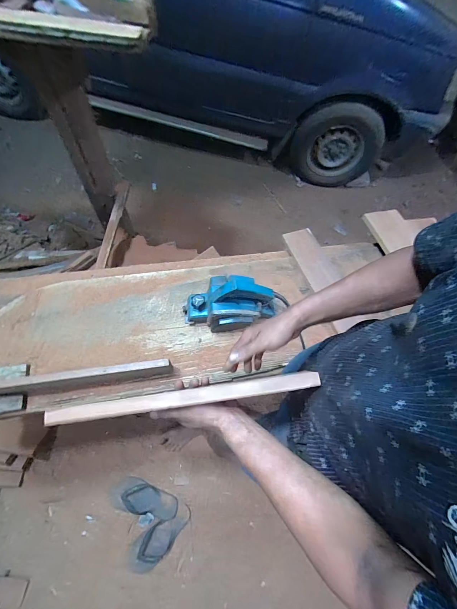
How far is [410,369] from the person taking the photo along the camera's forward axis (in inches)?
10.85

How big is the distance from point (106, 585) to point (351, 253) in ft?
5.069

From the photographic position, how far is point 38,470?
1.146 meters

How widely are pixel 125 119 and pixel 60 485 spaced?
2.447m

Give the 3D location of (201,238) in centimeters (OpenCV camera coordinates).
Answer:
(-20.6, -49.4, 200.9)

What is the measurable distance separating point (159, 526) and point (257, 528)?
15.68 inches

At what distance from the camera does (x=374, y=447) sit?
282mm

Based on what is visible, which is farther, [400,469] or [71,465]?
[71,465]

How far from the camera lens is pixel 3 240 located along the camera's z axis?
5.213 feet

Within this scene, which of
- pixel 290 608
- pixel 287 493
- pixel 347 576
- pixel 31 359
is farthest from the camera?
pixel 290 608

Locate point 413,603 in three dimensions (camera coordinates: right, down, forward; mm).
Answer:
(152, 245, 219)

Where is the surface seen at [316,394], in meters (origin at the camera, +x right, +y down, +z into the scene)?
(0.137, 0.139, 0.415)

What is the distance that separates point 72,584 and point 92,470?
370 mm

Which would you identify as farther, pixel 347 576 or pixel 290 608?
pixel 290 608

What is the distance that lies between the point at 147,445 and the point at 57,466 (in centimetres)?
38.3

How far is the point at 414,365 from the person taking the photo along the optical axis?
27.0cm

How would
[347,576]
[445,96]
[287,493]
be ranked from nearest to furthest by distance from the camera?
[347,576]
[287,493]
[445,96]

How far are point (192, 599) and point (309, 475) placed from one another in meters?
1.125

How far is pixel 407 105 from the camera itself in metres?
1.833

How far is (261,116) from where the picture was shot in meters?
1.944

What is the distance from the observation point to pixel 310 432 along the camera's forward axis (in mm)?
448

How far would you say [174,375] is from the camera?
0.739m

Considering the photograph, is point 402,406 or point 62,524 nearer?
point 402,406
